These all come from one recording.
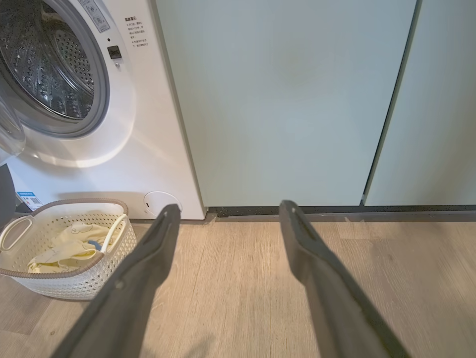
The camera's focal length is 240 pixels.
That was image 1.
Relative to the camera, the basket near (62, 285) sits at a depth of 50.6 centimetres.
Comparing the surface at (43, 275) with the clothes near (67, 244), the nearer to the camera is the surface at (43, 275).
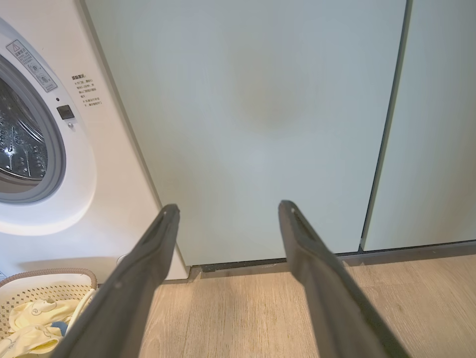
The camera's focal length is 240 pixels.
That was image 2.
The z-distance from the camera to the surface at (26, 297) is 58.0 centimetres.
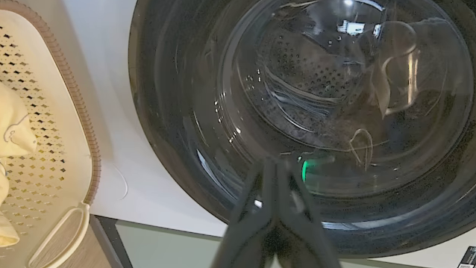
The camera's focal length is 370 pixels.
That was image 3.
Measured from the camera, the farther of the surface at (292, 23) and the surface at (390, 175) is the surface at (390, 175).
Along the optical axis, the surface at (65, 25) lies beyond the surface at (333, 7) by 9.0 centimetres.
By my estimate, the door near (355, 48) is 41.9 centimetres from the camera.
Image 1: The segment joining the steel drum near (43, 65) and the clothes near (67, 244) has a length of 43.3 centimetres.
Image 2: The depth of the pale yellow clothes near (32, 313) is 50.2 centimetres.
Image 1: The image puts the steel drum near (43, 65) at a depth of 55.8 centimetres.
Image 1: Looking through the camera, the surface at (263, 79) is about 46.0 centimetres away.
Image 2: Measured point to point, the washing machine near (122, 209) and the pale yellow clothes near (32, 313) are 31.0 centimetres apart.
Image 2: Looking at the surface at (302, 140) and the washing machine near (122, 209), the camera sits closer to the surface at (302, 140).
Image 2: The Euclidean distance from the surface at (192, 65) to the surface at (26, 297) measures 69.8 centimetres.
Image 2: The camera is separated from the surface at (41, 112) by 40.3 centimetres.
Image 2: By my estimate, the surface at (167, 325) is 57.0 centimetres from the camera.
